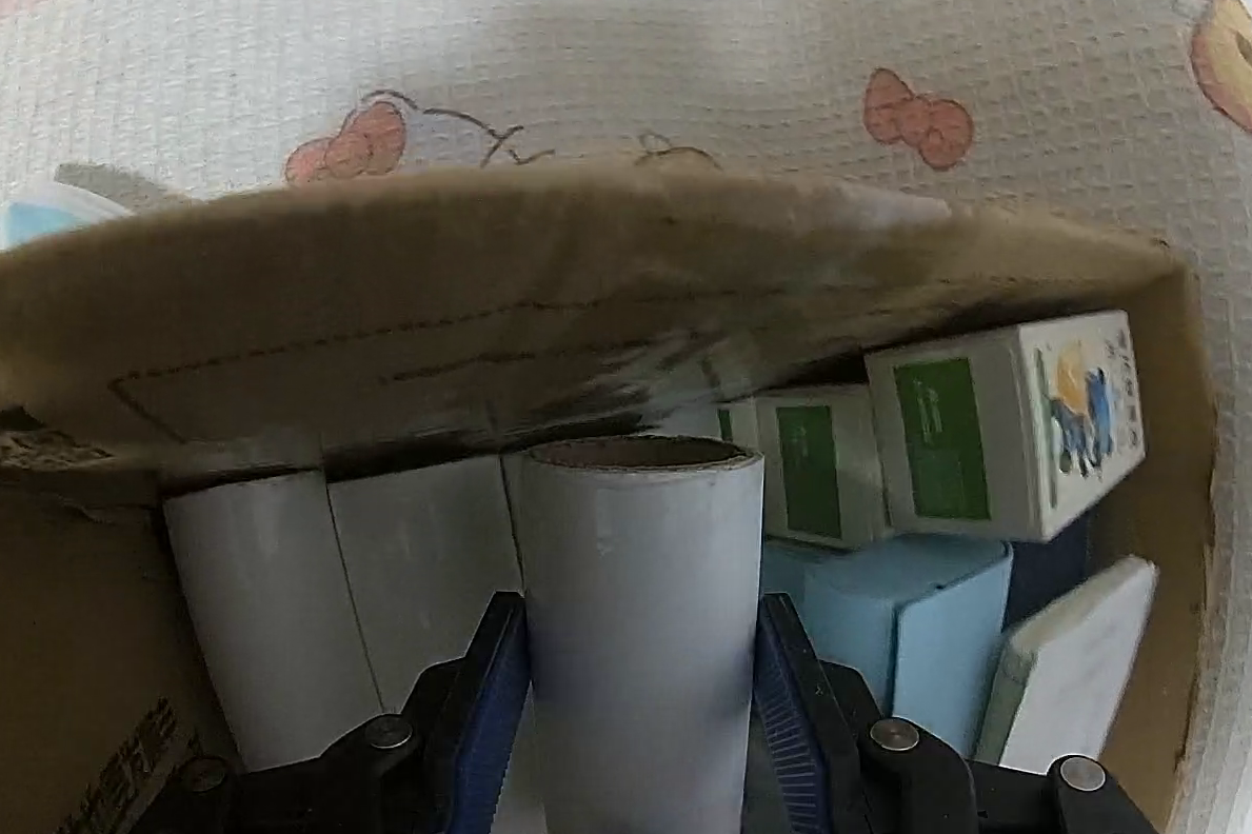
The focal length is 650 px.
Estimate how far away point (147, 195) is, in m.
0.166
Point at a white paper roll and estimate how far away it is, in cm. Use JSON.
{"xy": [637, 535], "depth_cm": 9.5}
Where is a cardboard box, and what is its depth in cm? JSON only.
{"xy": [1006, 431], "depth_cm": 12.8}
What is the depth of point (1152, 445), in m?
0.163
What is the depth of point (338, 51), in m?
0.196
